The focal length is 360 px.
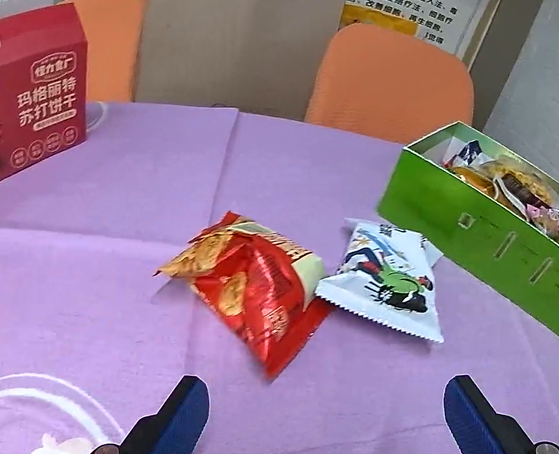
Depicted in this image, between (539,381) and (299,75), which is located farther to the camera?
(299,75)

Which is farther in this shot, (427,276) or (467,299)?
(467,299)

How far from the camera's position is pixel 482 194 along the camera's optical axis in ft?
0.79

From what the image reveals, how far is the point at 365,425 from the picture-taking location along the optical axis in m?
0.16

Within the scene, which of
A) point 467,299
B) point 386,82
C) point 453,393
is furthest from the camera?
point 386,82

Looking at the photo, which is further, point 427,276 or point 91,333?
point 427,276

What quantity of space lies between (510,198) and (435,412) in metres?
0.24

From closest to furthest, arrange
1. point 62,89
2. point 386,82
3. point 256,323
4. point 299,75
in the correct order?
point 256,323 < point 62,89 < point 386,82 < point 299,75

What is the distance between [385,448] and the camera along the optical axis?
146 millimetres

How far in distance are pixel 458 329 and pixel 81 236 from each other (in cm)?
27.4

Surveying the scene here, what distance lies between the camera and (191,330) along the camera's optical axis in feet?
0.61

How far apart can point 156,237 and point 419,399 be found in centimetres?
19.8

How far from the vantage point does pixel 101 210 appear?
0.25 meters

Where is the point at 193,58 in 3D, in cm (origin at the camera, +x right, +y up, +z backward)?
(-19.3, 37.1, -70.6)

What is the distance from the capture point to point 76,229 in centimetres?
23.2

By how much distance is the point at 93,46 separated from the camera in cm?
69.4

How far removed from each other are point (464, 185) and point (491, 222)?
3.6cm

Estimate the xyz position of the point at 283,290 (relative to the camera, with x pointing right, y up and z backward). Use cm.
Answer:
(0.2, -3.2, -17.7)

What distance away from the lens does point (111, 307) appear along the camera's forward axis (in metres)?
0.19

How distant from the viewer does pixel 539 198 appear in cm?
29.7

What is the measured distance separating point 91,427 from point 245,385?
8.1 cm

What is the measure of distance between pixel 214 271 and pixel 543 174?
41.2 cm

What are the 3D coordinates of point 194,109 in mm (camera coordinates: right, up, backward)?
(-110, 152, -433)
